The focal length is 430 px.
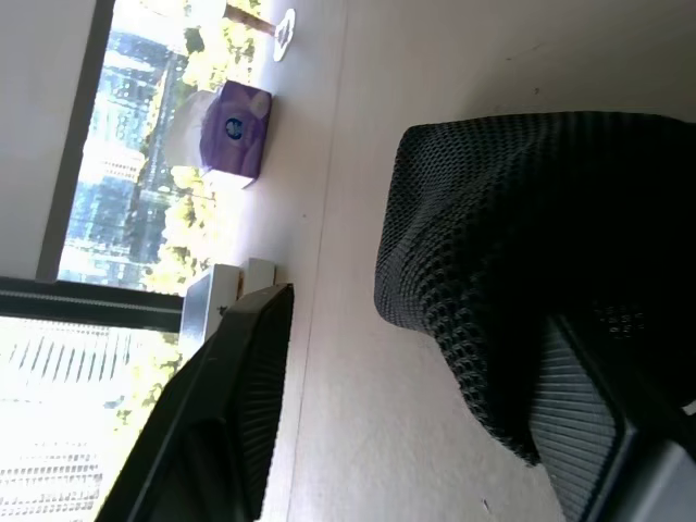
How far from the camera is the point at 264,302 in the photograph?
0.083 metres

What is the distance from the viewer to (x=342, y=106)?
31.2 centimetres

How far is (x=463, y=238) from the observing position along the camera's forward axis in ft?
0.281

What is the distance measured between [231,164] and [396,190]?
1.263 feet

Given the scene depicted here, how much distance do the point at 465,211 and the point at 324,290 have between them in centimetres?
19.5

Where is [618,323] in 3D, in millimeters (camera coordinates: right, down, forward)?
(54, 12, 86)

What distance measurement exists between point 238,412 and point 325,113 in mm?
312

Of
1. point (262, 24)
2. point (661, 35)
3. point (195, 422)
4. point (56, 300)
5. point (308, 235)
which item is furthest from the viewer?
point (56, 300)

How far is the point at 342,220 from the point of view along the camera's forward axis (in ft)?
0.900

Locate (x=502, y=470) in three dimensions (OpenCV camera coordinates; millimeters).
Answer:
(46, 62, 128)

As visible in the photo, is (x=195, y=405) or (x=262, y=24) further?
(x=262, y=24)

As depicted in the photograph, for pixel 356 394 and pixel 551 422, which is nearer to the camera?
pixel 551 422

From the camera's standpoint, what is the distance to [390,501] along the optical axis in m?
0.175

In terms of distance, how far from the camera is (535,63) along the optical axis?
0.143 metres

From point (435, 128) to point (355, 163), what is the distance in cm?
10.4

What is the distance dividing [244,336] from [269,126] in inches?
19.24

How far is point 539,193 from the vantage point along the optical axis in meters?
0.084

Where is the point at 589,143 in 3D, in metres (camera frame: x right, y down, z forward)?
(0.049, -0.025, 0.087)

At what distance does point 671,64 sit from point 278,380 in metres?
0.113

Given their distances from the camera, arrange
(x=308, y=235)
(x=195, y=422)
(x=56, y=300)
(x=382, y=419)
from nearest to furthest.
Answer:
(x=195, y=422) < (x=382, y=419) < (x=308, y=235) < (x=56, y=300)

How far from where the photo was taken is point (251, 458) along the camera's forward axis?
70 mm

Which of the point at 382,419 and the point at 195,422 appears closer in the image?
the point at 195,422

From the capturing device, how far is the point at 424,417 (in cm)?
16.7
